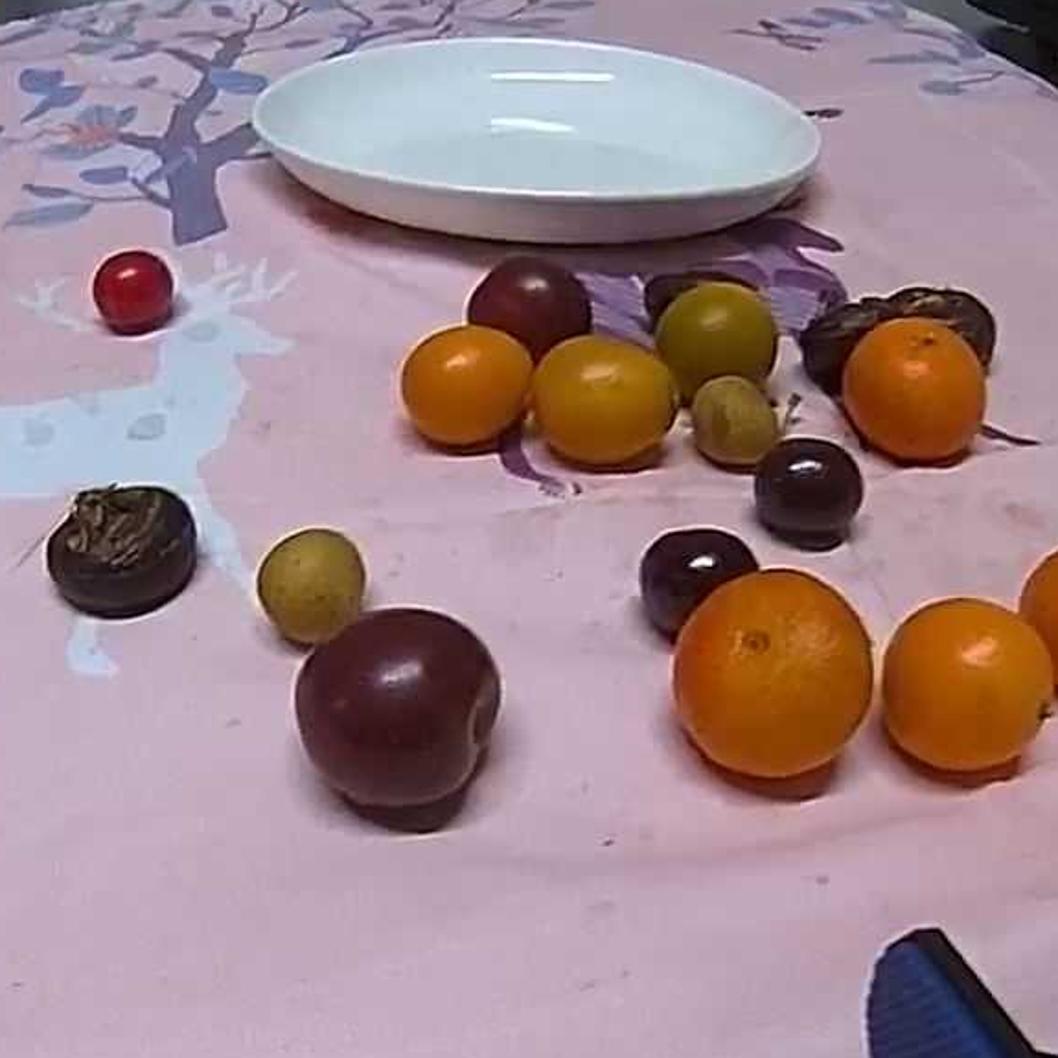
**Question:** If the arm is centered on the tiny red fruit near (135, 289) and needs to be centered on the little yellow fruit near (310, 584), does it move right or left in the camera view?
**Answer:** right

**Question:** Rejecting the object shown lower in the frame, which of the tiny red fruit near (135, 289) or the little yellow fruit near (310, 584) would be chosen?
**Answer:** the tiny red fruit

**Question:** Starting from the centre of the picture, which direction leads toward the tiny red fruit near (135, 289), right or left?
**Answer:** left

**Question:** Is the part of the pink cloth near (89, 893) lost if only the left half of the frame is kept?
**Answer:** no

